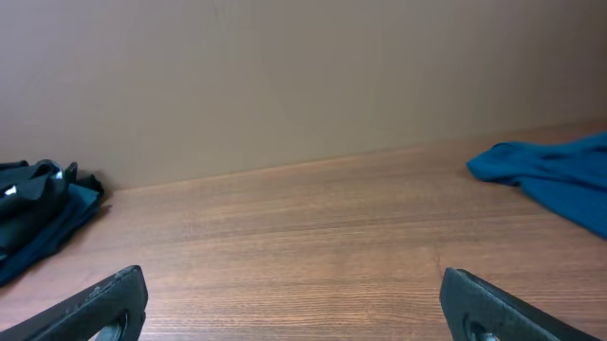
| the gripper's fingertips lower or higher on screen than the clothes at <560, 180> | lower |
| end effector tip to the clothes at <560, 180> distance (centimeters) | 44.2 |
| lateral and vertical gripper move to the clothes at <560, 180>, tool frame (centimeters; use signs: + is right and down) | [32.8, 10.2] |
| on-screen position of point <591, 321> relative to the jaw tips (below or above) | below |
